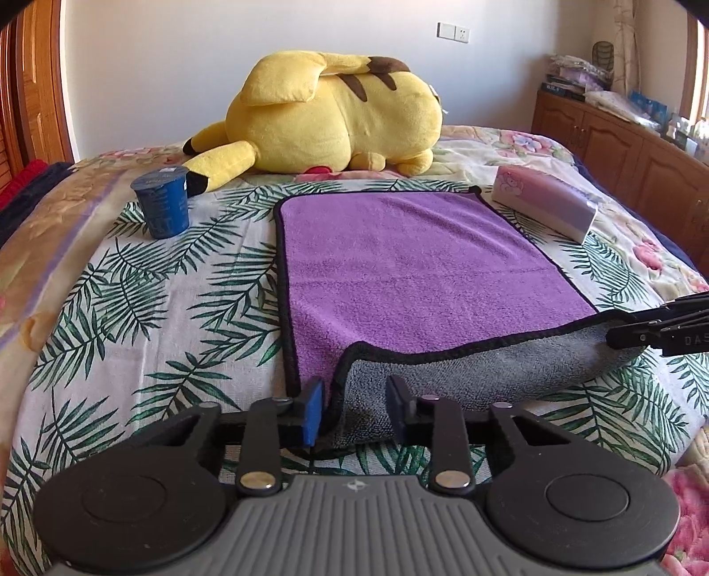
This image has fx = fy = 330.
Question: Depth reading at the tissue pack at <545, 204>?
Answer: 38.3 centimetres

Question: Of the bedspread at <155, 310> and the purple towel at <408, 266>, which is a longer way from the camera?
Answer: the purple towel

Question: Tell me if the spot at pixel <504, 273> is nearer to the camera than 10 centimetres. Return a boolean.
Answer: false

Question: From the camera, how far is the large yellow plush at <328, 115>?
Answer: 46.2 centimetres

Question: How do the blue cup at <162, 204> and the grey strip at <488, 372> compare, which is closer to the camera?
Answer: the grey strip

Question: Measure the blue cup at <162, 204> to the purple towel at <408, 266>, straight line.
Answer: 25.4 centimetres

